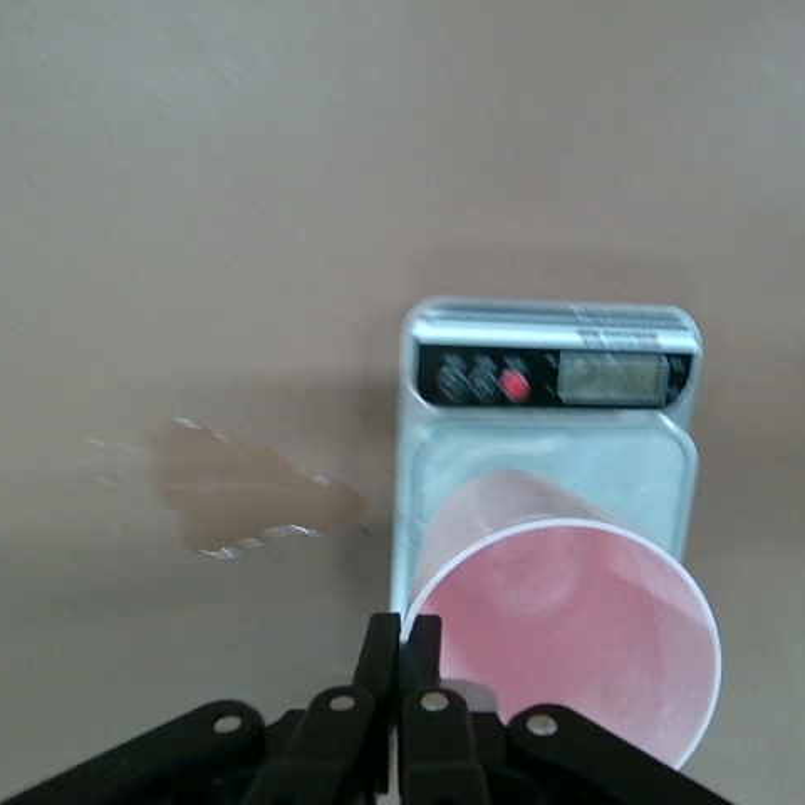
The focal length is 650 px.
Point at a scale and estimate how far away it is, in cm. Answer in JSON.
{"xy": [567, 393], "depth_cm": 31.3}
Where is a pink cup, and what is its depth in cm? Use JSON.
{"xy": [564, 611], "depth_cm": 22.5}
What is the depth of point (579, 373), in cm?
31.0
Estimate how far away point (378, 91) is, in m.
0.28
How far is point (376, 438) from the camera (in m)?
0.33
